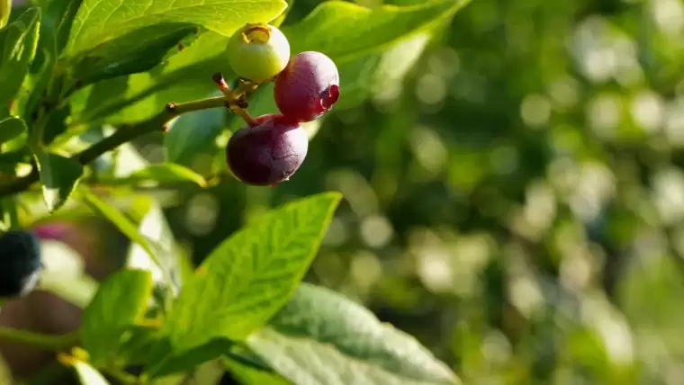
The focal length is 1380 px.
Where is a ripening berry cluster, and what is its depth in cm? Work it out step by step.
Location: (291, 96)
Edge pixels: (269, 184), (283, 35)
Size in pixels = √((283 − 269)² + (184 − 35)²) = 150 px
Real size ≈ 2.3 cm
Distance = focal length × real size / size in pixels = 1380 × 2.3 / 150 = 21.2 cm
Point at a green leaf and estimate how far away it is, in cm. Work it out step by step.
Location: (250, 273)
Edge pixels: (173, 345), (338, 194)
Size in pixels = √((338 − 173)² + (345 − 194)²) = 224 px
Real size ≈ 4.3 cm
Distance = focal length × real size / size in pixels = 1380 × 4.3 / 224 = 26.5 cm
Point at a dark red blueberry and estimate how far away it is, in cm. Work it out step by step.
Location: (267, 150)
Edge pixels: (229, 167), (306, 133)
Size in pixels = √((306 − 229)² + (167 − 133)²) = 84 px
Real size ≈ 1.3 cm
Distance = focal length × real size / size in pixels = 1380 × 1.3 / 84 = 21.4 cm
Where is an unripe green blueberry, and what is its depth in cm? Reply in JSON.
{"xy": [258, 52], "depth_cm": 20.5}
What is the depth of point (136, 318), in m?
0.281
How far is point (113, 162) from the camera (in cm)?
28.6
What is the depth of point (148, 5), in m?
0.215
